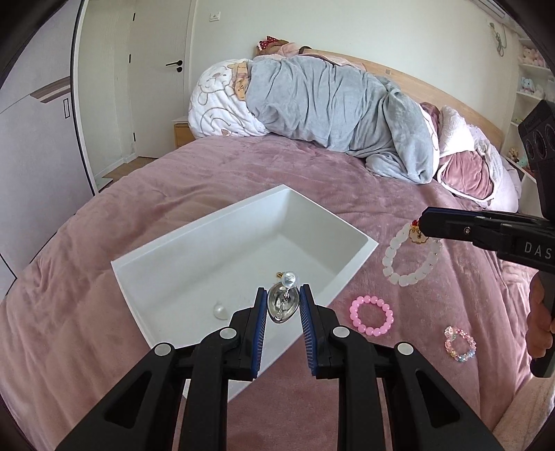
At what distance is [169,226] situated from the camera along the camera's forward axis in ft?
1.21

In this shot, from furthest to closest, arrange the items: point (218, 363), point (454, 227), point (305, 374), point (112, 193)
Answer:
point (112, 193) > point (305, 374) > point (454, 227) > point (218, 363)

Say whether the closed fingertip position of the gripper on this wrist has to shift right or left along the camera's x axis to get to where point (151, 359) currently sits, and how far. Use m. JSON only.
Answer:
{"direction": "left", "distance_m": 0.047}

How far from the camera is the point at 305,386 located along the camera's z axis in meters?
0.20

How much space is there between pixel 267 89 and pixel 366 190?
55.8 centimetres

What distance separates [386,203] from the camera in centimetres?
54.0

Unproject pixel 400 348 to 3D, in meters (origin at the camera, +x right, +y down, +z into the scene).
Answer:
(0.047, 0.042, 0.065)

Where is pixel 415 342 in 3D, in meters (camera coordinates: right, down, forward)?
(0.203, 0.154, 0.243)

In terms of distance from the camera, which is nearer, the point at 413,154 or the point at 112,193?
the point at 112,193

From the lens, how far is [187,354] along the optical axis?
0.235 ft

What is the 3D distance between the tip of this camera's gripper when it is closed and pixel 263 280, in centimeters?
20.0

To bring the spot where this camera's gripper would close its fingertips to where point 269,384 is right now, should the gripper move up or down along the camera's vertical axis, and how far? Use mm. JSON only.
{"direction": "down", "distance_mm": 132}

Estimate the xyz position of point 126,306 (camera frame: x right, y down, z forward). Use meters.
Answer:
(-0.217, 0.096, 0.234)

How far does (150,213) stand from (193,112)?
610mm

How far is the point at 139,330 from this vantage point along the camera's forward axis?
0.22 metres

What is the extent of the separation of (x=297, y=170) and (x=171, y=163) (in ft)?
1.26

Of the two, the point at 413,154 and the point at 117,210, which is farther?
the point at 413,154

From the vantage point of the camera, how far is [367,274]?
346 mm

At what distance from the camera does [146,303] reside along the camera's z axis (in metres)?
0.23

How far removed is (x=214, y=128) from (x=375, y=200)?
68.2 centimetres

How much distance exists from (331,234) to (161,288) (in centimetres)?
26.3

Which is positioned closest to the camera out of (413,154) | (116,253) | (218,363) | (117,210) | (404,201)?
(218,363)

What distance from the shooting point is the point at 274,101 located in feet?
2.34

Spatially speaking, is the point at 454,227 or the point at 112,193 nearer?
the point at 454,227

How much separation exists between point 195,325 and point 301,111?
0.82 metres

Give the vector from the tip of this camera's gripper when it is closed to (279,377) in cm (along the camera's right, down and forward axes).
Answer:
(0.0, 12.7, 8.2)

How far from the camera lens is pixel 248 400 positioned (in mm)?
186
